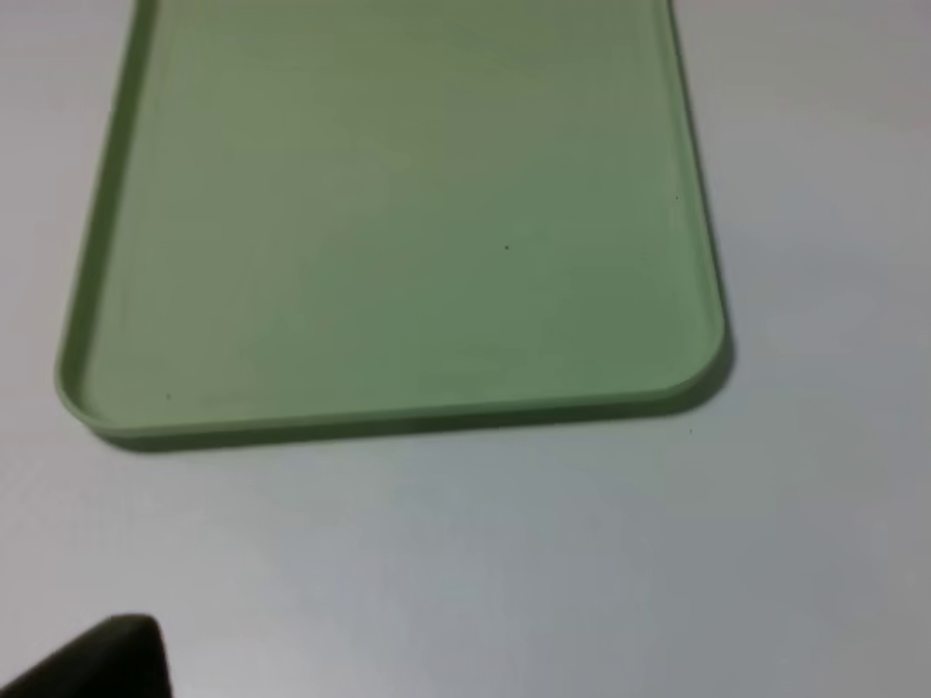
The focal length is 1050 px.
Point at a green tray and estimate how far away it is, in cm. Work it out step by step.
Pixel: (378, 212)
Edge pixels: (91, 219), (704, 219)
Apparent size = 704 - 91 = 613 px
Real size: about 27.4 cm
Depth = focal length * real size / apparent size = 1050 * 27.4 / 613 = 46.9 cm
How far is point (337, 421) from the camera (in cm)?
41.5
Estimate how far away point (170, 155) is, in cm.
50.1
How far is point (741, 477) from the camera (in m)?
0.405
